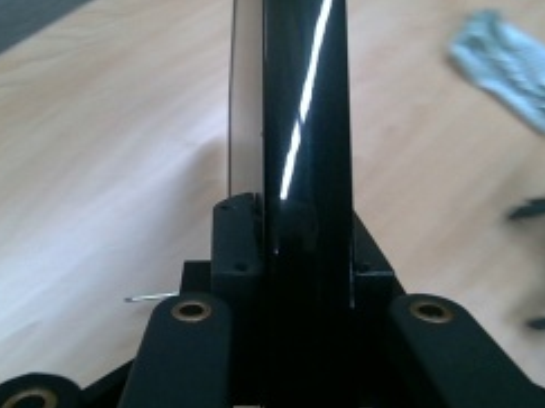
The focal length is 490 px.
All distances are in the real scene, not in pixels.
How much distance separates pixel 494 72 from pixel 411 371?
0.478m

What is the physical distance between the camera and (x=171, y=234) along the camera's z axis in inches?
15.31

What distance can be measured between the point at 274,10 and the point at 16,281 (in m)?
0.345

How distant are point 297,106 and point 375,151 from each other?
0.381 meters

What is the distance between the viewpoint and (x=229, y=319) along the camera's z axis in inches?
2.89

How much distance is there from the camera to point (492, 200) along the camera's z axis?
0.468 meters

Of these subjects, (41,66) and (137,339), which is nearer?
(137,339)

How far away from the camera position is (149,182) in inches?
15.50

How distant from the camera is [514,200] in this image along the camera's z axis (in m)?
0.474

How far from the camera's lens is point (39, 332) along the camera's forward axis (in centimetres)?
34.8

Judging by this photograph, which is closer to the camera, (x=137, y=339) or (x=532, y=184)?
(x=137, y=339)

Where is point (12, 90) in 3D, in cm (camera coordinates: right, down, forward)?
(-21.1, -9.2, 38.3)

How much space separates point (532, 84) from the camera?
480 mm

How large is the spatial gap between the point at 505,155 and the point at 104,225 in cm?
37.4

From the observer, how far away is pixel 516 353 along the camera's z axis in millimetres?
441

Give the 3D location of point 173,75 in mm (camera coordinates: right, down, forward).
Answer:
(-86, -111, 420)

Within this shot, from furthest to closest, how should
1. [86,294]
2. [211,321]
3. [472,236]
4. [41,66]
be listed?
[472,236] > [41,66] > [86,294] > [211,321]

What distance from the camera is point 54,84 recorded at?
0.393m

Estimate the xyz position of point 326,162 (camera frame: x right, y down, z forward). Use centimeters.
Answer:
(0.8, -0.7, 7.9)

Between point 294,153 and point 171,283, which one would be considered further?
point 171,283

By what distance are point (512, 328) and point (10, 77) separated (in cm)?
48.1

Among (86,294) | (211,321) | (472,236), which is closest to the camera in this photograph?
(211,321)

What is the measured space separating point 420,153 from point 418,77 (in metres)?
0.075
